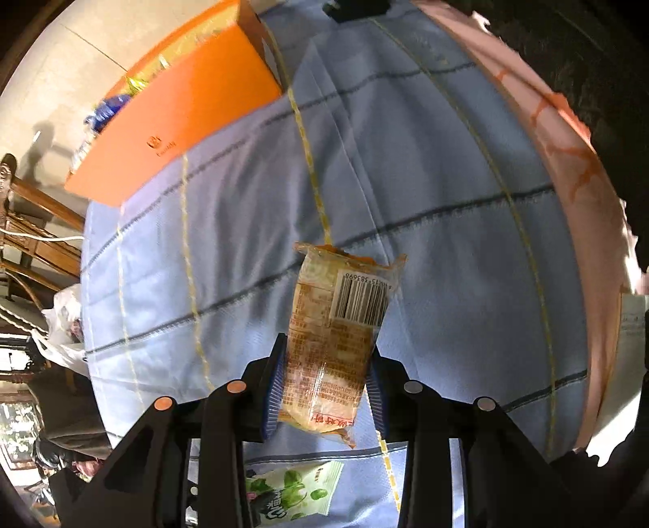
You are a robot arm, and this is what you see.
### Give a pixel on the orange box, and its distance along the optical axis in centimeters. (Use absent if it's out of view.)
(178, 118), 22.0 centimeters

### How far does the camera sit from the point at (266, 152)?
22.6 centimeters

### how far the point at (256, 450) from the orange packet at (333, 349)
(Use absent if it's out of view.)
18.8 centimeters

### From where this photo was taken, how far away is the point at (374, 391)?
8.5 centimeters

